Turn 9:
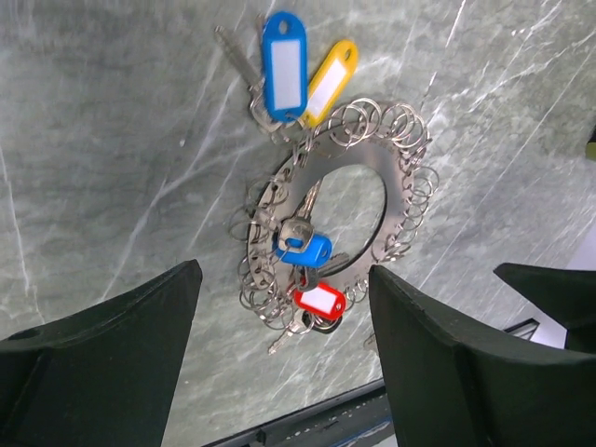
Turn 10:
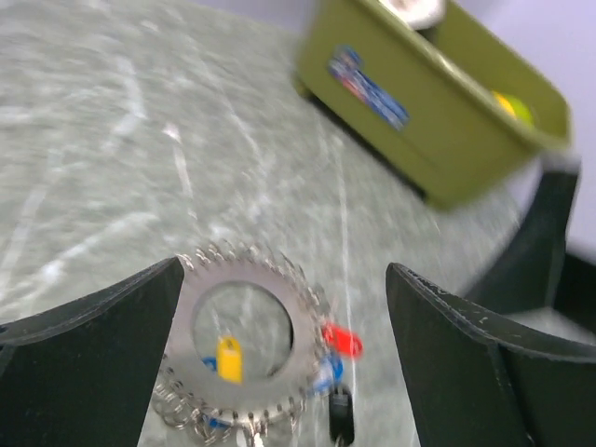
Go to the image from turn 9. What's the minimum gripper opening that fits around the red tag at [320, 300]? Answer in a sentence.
The red tag at [320, 300] is approximately 0.022 meters in width.
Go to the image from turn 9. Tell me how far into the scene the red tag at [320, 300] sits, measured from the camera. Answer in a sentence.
From where the picture was taken, the red tag at [320, 300] is about 0.262 meters away.
